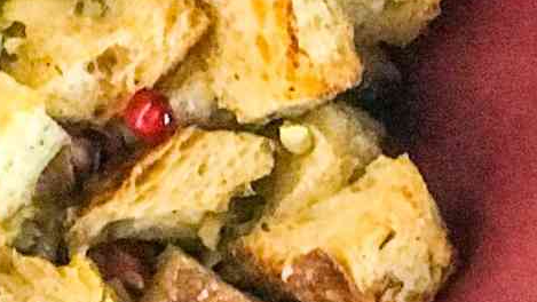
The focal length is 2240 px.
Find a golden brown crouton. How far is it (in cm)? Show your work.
Location: (357, 251)
Endpoints: (245, 273), (447, 235)
Apparent span = √((447 - 245)² + (273 - 235)²) = 206 px
Real span ≈ 3.3 cm
Distance = focal length × real span / apparent span = 2240 × 3.3 / 206 = 35.9 cm
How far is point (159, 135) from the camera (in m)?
0.37
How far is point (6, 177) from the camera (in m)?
0.36
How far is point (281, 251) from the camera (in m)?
0.36
